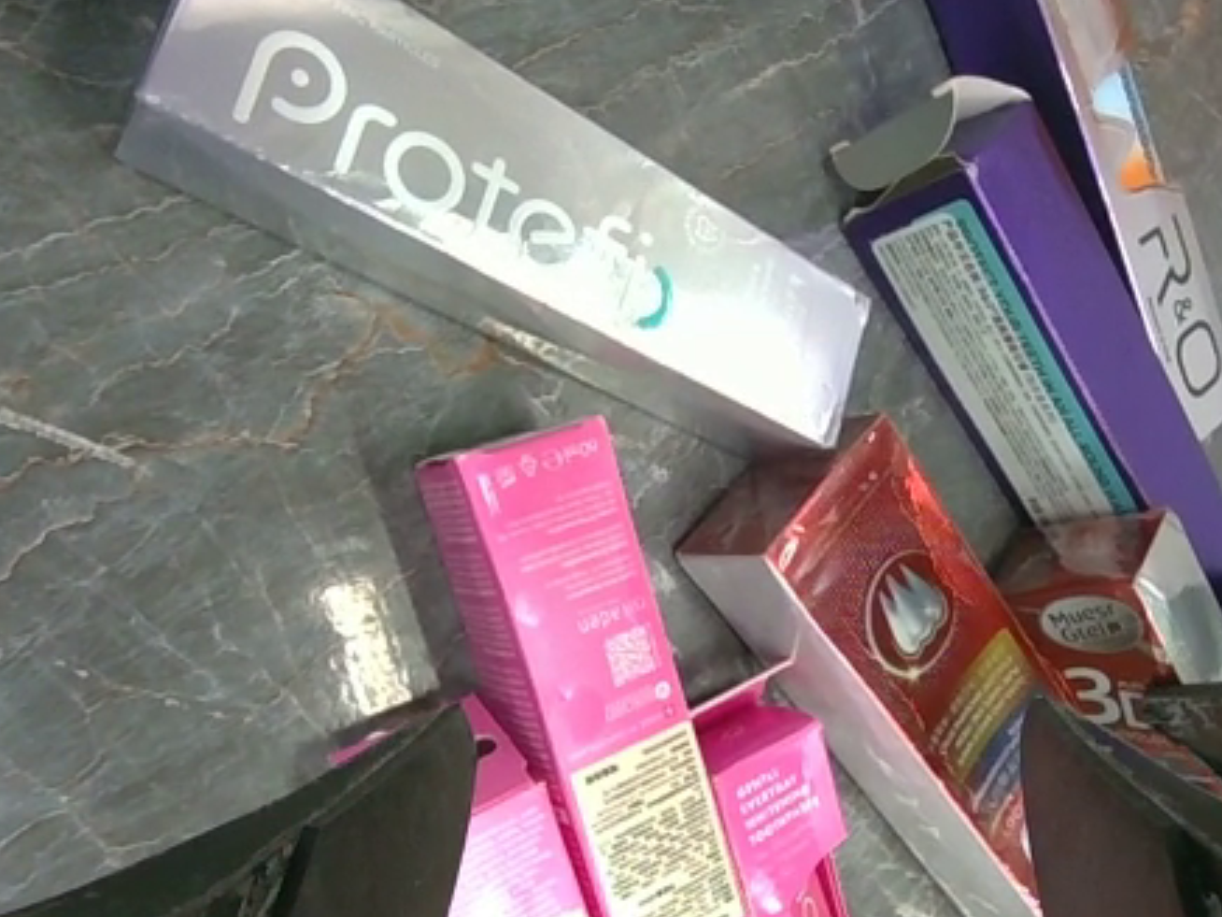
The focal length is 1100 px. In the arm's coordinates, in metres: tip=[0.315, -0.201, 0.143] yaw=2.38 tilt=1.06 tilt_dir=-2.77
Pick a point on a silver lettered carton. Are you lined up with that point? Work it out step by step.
Silver lettered carton: at (489, 197)
Going straight down, the gripper lands at: (411, 688)
Gap right in the picture ≈ 0.002 m
Gap up in the picture ≈ 0.104 m
Picture right, in the arm's axes = (cos(yaw), sin(yaw)) = (cos(2.38), sin(2.38)) = (-0.724, 0.690)
Picture up, in the arm's axes = (-sin(yaw), cos(yaw)) = (-0.690, -0.724)
Move = gap right * picture right + gap up * picture up = 0.002 * (-0.724, 0.690) + 0.104 * (-0.690, -0.724) = (-0.073, -0.074) m
Goal = tip + move = (0.315, -0.201) + (-0.073, -0.074) = (0.242, -0.275) m
Length of the move = sqrt((-0.073)^2 + (-0.074)^2) = 0.104 m
Lined up (within 0.02 m)? 0.104 >= 0.02, so no
